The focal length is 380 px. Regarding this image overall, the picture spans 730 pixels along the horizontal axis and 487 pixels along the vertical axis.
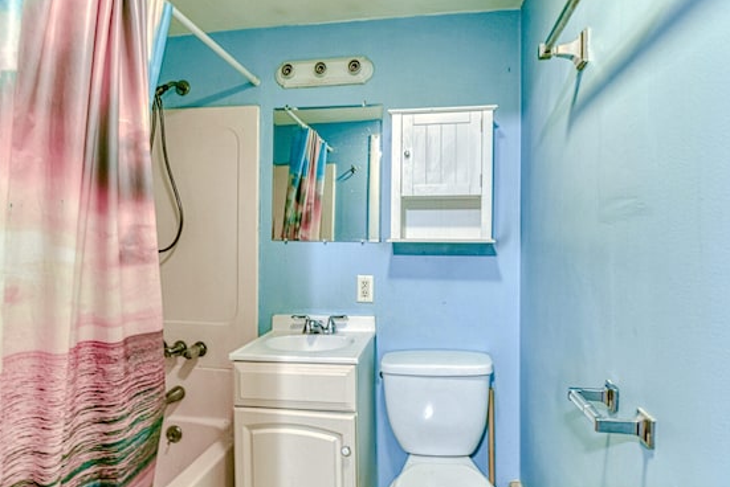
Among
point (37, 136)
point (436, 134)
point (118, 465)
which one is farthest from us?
point (436, 134)

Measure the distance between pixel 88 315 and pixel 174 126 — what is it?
135cm

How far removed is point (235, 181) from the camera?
1.93 meters

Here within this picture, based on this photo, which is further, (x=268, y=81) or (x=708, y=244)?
(x=268, y=81)

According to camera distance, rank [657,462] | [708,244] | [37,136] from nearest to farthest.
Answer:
[708,244]
[657,462]
[37,136]

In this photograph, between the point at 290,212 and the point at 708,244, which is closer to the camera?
the point at 708,244

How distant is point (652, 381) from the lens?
617 millimetres

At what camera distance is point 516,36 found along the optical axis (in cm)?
173

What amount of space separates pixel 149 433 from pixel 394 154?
135 cm

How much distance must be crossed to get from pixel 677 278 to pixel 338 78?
5.44 feet

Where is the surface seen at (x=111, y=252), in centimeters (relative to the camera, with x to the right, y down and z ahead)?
(-64, 2, 97)

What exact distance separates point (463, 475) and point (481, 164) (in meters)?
1.25

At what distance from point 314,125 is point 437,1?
0.77 meters

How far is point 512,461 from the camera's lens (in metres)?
1.70

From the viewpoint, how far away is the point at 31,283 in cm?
80

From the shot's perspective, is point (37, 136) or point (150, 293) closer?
point (37, 136)

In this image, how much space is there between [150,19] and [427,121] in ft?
3.47

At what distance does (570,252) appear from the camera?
103 centimetres

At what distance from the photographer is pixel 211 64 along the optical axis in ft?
6.52

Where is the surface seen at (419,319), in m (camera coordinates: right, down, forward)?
(0.26, 0.36, 1.78)

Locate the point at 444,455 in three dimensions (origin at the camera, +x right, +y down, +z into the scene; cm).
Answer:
(34, 91, 159)

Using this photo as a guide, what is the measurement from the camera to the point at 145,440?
1071 millimetres

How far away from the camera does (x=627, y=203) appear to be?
0.71 meters
